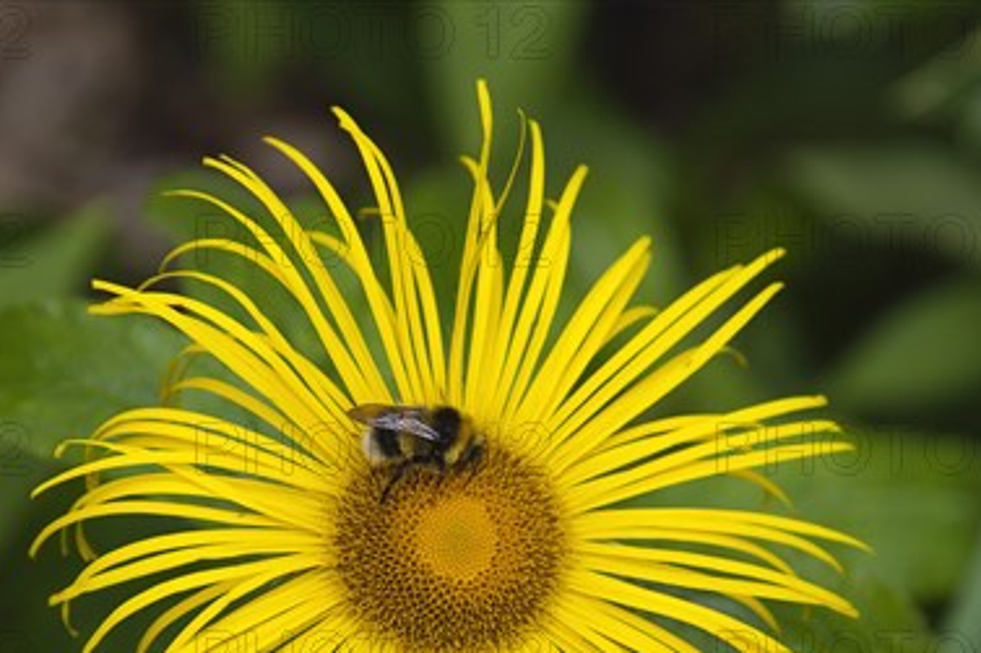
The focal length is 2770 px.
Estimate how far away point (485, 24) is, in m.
0.391
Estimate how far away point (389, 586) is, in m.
0.314
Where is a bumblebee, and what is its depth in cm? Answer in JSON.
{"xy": [417, 438], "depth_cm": 30.6}
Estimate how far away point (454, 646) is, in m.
0.313
